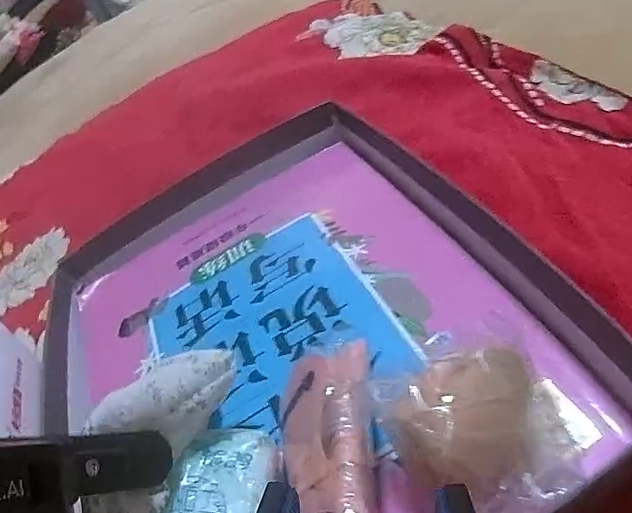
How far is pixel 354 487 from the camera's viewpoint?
0.160 meters

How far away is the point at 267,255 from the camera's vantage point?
311 mm

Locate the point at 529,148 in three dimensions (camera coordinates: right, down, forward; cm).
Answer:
(11.7, -6.4, 28.7)

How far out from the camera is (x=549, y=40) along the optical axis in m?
0.411

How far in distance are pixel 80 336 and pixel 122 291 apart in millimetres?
40

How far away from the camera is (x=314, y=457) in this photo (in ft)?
0.577

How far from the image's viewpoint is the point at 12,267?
474mm

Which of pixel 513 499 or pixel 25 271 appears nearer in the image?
pixel 513 499

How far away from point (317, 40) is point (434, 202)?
0.304 meters

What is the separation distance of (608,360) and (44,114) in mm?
1050

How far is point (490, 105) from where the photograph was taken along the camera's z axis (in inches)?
13.06

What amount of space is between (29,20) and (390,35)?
6.776 ft

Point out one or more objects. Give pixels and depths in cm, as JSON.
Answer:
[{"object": "pink roll", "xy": [338, 458], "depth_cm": 17.1}]

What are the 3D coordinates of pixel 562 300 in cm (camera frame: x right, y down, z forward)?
(9.0, 1.4, 18.8)

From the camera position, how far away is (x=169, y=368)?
193 mm

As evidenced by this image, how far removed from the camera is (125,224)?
1.187 feet

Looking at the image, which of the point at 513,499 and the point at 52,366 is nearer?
the point at 513,499

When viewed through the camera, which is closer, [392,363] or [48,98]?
[392,363]
